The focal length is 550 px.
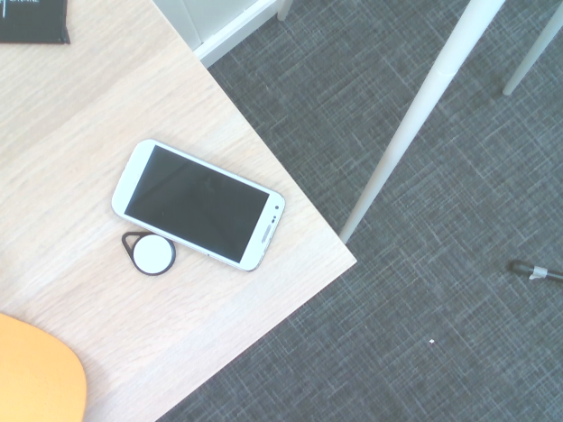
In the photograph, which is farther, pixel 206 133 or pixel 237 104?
pixel 237 104

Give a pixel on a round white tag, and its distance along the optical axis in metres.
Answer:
[153, 253], 0.423 metres

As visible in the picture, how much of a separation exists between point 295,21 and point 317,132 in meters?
0.24

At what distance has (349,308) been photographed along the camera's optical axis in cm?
111.6

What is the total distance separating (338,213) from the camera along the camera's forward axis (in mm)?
1133

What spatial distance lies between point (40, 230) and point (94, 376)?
120 millimetres

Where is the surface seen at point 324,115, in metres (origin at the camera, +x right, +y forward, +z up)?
(0.090, 1.146, 0.200)

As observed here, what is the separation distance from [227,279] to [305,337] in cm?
72.5

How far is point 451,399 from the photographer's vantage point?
3.621ft

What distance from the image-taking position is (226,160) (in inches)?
16.90

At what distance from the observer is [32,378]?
0.40 m

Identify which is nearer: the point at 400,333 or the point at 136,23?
the point at 136,23

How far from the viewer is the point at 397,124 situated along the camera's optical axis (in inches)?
45.02

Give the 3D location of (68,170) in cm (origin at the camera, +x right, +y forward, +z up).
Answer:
(-16.6, 43.1, 3.1)

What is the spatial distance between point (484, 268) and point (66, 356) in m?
0.91

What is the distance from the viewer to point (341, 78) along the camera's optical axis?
1.15 metres

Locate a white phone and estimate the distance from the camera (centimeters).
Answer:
(199, 205), 42.1 centimeters

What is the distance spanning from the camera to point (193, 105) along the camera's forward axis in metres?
0.43
